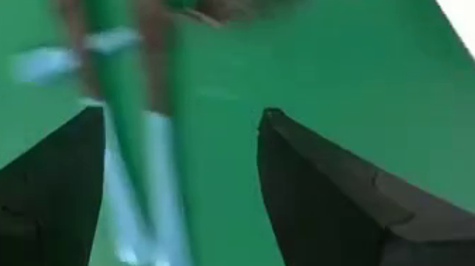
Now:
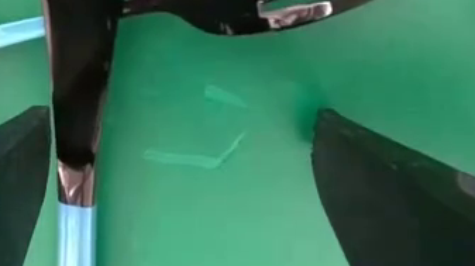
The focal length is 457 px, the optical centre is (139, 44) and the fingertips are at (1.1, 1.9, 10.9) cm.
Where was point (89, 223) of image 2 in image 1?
[167, 124]
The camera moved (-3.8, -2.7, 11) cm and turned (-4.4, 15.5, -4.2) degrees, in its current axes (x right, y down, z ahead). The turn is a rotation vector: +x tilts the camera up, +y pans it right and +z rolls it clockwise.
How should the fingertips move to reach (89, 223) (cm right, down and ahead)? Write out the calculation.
Match in image 1: (167, 124)
Lens distortion: small
Corrected for the turn = (167, 124) rotated by (4.4, -15.5, 4.2) degrees = (38, 87)
Parallax in y = 87 - 223 = -136 px
Pixels from centre = 87 - 44 = 43 px
Depth = (focal length * move down - pixels from centre * move ahead) / parallax = (457 * (-2.7) - 43 * 11) / (-136) = (-1233.9 - 473) / (-136) = -1706.9 / (-136) = 12.6 cm
Right of the camera = (x - centre x) * depth / focal length = (89 - 139) * 12.6 / 457 = -1.4 cm
Down from the camera = (y - centre y) * depth / focal length = (223 - 44) * 12.6 / 457 = 4.9 cm
Offset = (right, down, depth) - fingertips = (-1.4, 4.9, 12.6) - (1.1, 1.9, 10.9) = (-2.5, 3.0, 1.7) cm
Is that point where the fingertips would close? no
